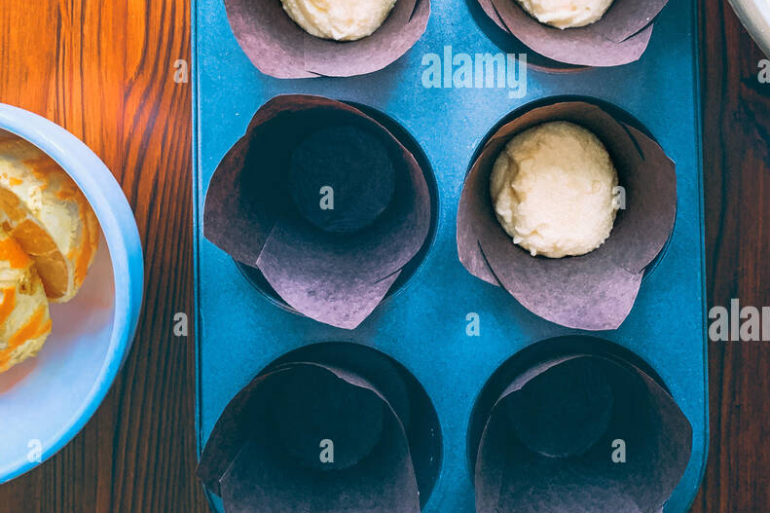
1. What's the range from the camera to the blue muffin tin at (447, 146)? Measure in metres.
0.475 m
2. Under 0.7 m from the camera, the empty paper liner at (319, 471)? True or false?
true
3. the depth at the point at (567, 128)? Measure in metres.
0.477 m
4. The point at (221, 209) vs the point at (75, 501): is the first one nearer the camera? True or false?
true
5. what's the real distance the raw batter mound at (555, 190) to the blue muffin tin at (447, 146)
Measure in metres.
0.046 m
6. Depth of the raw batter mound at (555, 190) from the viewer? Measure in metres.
0.467 m
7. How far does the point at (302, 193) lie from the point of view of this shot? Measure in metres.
0.483 m
